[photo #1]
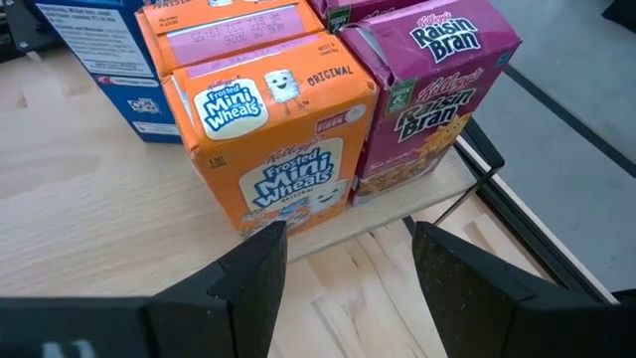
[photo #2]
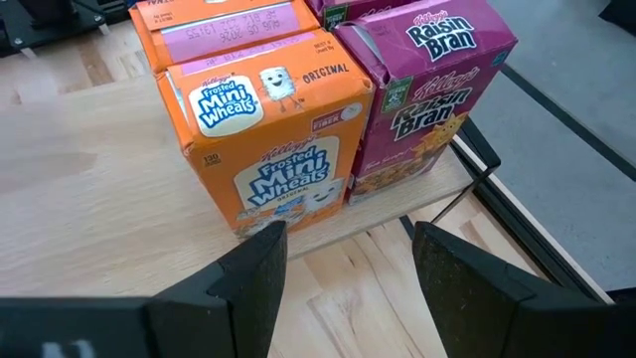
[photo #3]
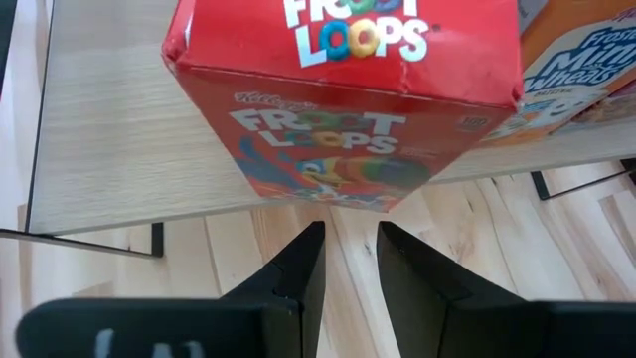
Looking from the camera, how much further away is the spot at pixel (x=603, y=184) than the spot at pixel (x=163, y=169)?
17.0cm
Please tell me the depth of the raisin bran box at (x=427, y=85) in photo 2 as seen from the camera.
14.3cm
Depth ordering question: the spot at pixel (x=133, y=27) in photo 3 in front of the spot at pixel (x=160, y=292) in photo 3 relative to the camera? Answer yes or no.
yes
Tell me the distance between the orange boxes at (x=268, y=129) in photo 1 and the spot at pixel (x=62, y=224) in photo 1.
19.0cm
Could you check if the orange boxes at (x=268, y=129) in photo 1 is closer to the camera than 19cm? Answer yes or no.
yes
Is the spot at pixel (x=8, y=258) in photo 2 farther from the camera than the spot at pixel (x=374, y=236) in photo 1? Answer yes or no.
no
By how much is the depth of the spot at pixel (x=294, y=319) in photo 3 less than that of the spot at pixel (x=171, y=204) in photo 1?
17.1cm
